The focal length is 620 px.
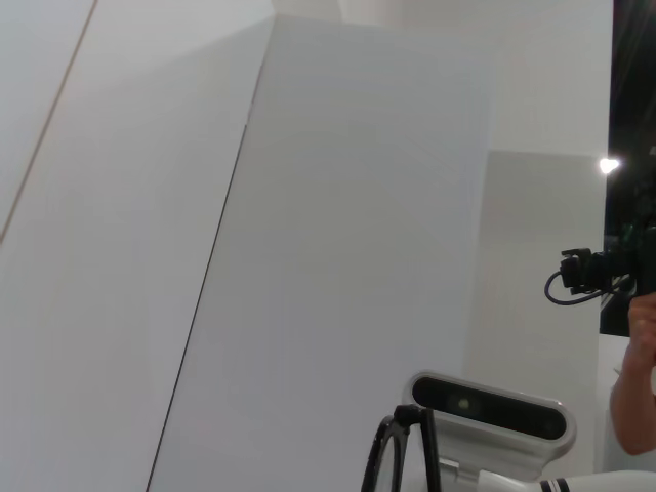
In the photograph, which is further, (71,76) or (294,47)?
(294,47)

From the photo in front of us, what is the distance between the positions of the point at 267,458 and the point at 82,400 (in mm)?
265

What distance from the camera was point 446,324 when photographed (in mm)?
875

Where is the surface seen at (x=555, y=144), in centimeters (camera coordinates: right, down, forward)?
(78.6, -35.3, 211.4)

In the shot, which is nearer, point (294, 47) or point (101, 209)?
point (101, 209)

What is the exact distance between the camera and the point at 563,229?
78.48 inches

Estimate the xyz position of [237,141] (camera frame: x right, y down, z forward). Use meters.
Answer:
(-0.134, -0.171, 0.999)

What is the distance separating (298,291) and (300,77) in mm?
378

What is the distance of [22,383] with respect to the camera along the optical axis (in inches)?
22.92

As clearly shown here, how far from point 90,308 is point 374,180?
1.551 ft

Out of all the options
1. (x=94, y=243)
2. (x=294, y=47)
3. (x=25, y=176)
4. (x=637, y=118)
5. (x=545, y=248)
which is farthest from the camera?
(x=637, y=118)

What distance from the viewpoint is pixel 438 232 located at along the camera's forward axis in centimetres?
92.6

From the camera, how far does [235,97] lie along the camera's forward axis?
0.977 meters

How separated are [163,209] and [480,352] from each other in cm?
134.2

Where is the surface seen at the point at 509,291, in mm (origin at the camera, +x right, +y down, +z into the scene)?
(588, 133, 1953)

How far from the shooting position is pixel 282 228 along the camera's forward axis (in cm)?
95.0

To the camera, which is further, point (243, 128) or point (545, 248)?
point (545, 248)

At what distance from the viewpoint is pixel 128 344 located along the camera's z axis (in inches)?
29.47

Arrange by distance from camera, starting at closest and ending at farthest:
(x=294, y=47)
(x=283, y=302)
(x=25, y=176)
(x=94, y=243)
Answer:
(x=25, y=176) < (x=94, y=243) < (x=283, y=302) < (x=294, y=47)

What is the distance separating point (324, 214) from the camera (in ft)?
3.126

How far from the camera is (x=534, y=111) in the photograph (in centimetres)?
217.9

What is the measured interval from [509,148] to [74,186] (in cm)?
178.6

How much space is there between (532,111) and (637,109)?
3256 millimetres
